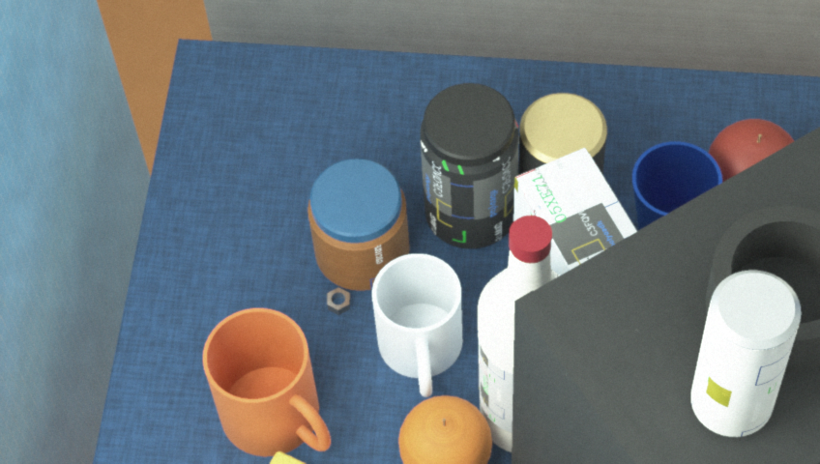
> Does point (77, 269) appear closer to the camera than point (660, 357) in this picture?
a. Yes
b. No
b.
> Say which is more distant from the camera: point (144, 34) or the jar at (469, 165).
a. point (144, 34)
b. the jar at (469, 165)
a.
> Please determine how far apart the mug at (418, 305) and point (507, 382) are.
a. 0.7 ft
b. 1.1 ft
a.
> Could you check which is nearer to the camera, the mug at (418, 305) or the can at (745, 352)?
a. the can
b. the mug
a.
